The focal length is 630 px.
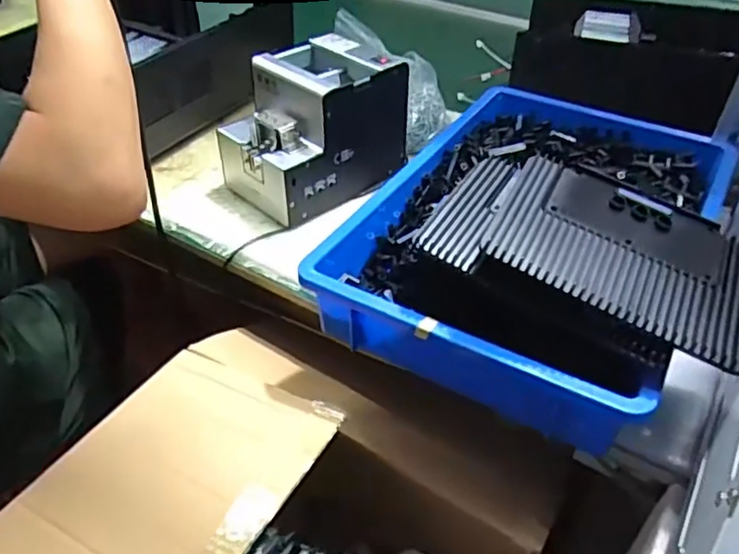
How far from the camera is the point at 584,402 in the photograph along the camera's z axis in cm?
43.6

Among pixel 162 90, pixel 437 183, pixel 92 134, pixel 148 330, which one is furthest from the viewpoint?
pixel 148 330

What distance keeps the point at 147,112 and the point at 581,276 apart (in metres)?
0.517

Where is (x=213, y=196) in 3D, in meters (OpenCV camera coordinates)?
(-0.181, -0.094, 0.733)

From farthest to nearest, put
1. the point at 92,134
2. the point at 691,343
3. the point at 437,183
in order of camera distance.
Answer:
the point at 437,183 > the point at 92,134 > the point at 691,343

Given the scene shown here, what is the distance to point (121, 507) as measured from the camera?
488 millimetres

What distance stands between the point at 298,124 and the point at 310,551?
0.444 m

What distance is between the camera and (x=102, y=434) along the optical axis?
0.549 meters

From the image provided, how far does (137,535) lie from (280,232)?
0.330 metres

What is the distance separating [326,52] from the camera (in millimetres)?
718

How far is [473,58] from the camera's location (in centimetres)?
100.1

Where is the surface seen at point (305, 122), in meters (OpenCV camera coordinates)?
(-0.069, -0.166, 0.676)

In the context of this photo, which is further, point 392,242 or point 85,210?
point 392,242

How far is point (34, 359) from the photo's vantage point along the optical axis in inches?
29.13

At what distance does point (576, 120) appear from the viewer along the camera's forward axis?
2.453 ft

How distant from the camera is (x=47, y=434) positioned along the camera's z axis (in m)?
0.779

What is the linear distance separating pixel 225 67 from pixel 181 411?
1.559ft

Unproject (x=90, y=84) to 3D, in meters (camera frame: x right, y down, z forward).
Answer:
(-0.213, -0.147, 0.481)

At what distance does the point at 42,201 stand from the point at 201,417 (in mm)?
221

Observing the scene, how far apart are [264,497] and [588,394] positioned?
9.98 inches

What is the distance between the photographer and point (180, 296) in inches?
38.19

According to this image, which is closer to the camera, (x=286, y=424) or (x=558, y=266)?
(x=558, y=266)

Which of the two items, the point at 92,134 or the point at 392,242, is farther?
the point at 392,242
